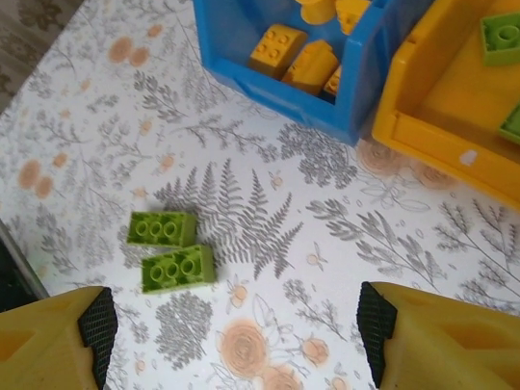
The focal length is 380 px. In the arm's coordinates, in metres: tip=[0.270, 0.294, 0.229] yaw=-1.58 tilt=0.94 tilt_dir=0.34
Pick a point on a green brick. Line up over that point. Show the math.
Green brick: at (187, 267)
Spot straight below the gripper: (361, 317)
Offset right in the image ≈ -0.139 m
Offset up in the image ≈ 0.045 m
Image right, in the arm's axes = (cos(yaw), sin(yaw)) = (cos(-1.58), sin(-1.58)) = (-0.009, -1.000)
Image up, in the arm's axes = (-sin(yaw), cos(yaw)) = (1.000, -0.009)
Move = offset right × image right + offset up × image up = -0.139 × (-0.009, -1.000) + 0.045 × (1.000, -0.009) = (0.046, 0.139) m
New position = tip + move = (0.270, 0.294) + (0.046, 0.139) = (0.316, 0.433) m
Length of the move = √(0.046² + 0.139²) = 0.146 m
Lined up already (within 0.02 m)? 0.146 ≥ 0.02, so no
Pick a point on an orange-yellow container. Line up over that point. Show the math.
Orange-yellow container: at (446, 105)
Spot straight below the gripper: (361, 317)
Offset right in the image ≈ 0.088 m
Offset up in the image ≈ 0.149 m
Image right, in the arm's axes = (cos(yaw), sin(yaw)) = (cos(-1.58), sin(-1.58)) = (-0.009, -1.000)
Image up, in the arm's axes = (-sin(yaw), cos(yaw)) = (1.000, -0.009)
Move = offset right × image right + offset up × image up = 0.088 × (-0.009, -1.000) + 0.149 × (1.000, -0.009) = (0.148, -0.089) m
New position = tip + move = (0.270, 0.294) + (0.148, -0.089) = (0.418, 0.205) m
Length of the move = √(0.148² + (-0.089)²) = 0.173 m
Lined up already (within 0.02 m)? 0.173 ≥ 0.02, so no
